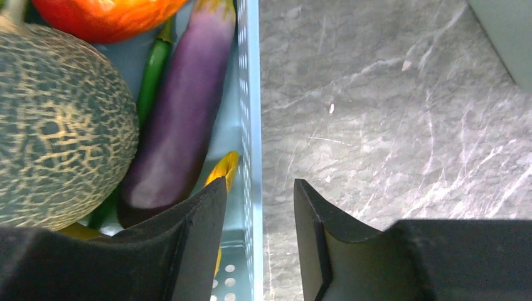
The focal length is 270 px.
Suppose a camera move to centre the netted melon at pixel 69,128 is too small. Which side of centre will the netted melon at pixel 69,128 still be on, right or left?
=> left
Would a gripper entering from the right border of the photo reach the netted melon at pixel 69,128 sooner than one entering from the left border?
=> no
